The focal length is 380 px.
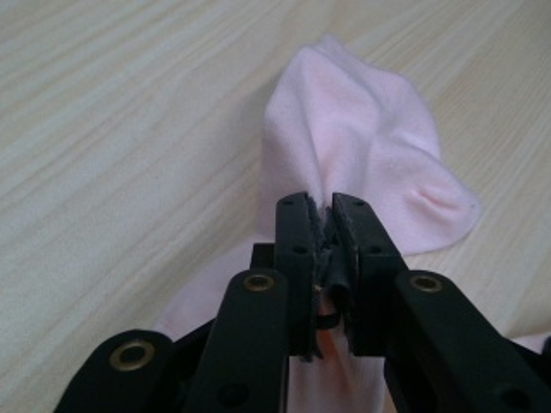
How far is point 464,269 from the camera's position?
148mm

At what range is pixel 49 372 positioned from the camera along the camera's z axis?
11.2cm

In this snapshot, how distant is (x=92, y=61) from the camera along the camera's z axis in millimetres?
148

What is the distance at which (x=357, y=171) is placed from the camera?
13.1cm

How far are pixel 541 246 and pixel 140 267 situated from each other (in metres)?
0.164

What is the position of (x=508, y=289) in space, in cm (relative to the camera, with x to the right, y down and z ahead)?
(9.5, 3.4, 14.8)

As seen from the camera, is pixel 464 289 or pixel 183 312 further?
pixel 464 289

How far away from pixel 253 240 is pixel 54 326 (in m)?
0.067

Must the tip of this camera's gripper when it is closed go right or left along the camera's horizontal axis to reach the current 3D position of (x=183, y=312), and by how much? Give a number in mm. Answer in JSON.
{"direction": "left", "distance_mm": 39}

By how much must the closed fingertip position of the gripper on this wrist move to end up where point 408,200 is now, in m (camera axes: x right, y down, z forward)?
(0.036, -0.010, 0.023)

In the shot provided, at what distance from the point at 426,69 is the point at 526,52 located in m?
0.068

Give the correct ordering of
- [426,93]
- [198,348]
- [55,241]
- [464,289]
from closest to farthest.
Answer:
1. [198,348]
2. [55,241]
3. [464,289]
4. [426,93]

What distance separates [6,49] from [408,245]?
6.60 inches

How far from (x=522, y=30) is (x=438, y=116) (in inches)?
3.58

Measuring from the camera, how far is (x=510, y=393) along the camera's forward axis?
0.047 m

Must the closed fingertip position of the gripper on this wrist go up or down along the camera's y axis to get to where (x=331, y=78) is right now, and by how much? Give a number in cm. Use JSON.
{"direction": "up", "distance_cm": 5.2}

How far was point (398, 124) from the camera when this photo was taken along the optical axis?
0.500ft

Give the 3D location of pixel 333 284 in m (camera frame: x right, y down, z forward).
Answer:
(0.013, 0.018, 0.086)

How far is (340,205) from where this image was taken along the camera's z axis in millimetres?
99

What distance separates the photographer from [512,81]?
0.619ft

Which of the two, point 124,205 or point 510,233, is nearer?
point 124,205

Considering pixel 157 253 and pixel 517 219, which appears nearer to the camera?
pixel 157 253

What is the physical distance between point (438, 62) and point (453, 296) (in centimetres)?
15.4

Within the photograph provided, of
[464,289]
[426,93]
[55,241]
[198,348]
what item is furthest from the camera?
[426,93]

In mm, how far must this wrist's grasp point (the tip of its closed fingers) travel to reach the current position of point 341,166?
27

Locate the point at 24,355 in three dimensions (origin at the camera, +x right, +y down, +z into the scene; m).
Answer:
(-0.074, 0.044, 0.112)

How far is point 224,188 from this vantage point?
141 mm
